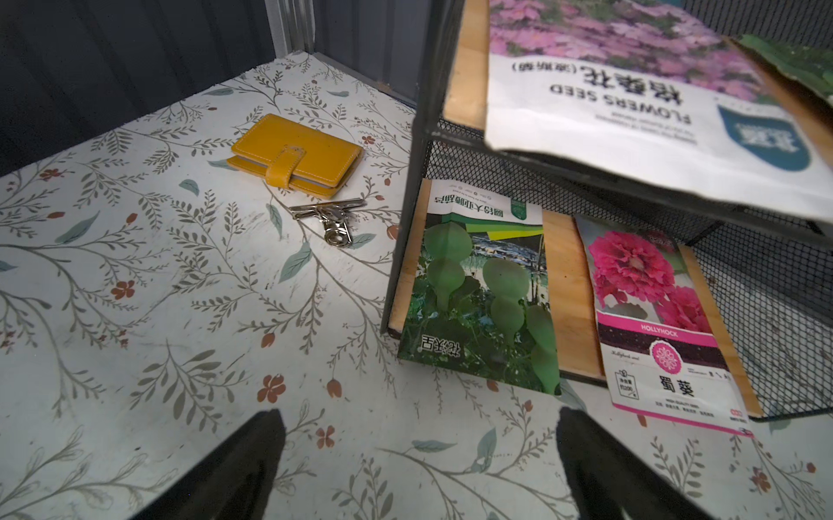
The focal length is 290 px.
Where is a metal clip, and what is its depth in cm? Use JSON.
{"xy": [329, 216], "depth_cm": 26.4}
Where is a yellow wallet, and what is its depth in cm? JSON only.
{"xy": [296, 156], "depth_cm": 27.5}
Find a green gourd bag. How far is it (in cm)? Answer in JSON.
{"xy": [482, 297], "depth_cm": 23.6}
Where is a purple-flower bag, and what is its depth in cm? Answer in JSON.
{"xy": [631, 103], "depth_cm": 8.8}
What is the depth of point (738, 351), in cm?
25.9
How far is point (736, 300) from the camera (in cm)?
29.2
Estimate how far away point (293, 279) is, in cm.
23.2
